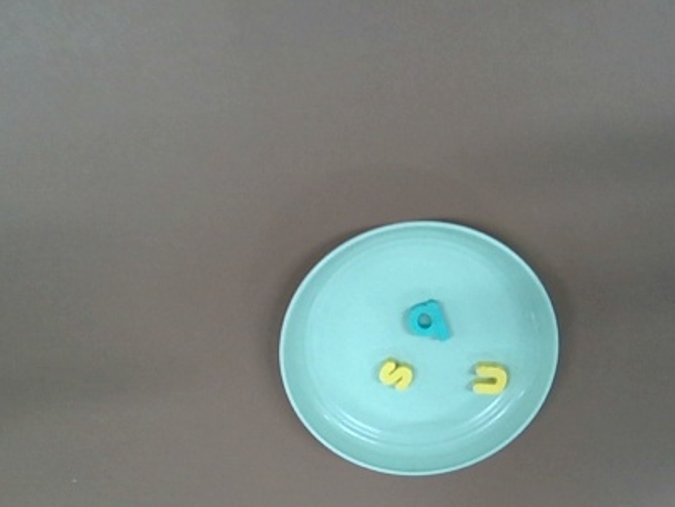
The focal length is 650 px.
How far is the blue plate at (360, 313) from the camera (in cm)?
45.9
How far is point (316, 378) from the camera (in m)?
0.49
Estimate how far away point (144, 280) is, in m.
0.46
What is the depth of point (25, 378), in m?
0.50
